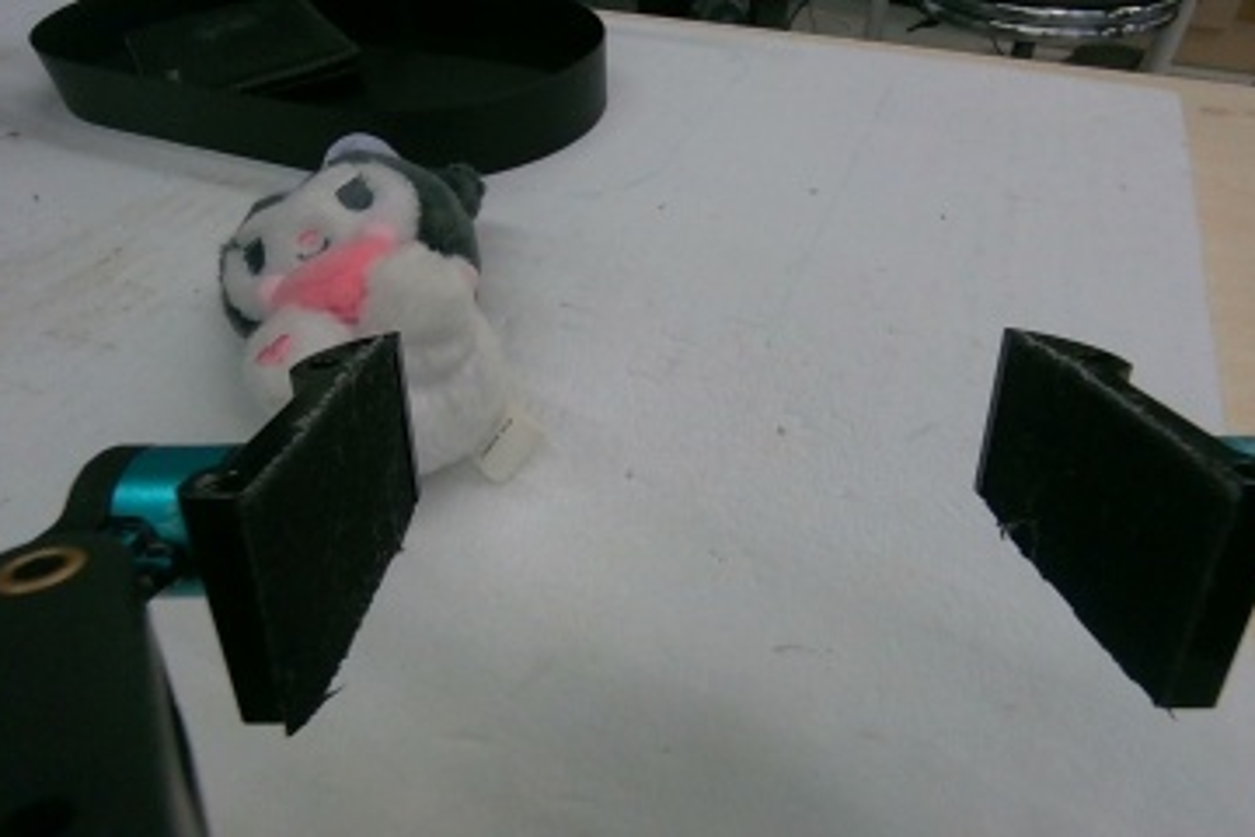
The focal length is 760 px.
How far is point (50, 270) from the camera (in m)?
0.263
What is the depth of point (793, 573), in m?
0.166
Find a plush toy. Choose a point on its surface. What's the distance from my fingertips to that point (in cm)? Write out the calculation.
Where the fingertips would meet: at (696, 462), depth ~ 11.2 cm
Plush toy: at (353, 249), depth ~ 16.2 cm
Forward = object depth - fingertip depth = 16.2 - 11.2 = 5.0 cm
Right of the fingertips ~ -6.9 cm
Down from the fingertips ~ -4.2 cm
Straight-line distance = sqrt(forward**2 + right**2 + down**2) = sqrt(5.0**2 + (-6.9)**2 + (-4.2)**2) = 9.5 cm
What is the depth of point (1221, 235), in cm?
26.1
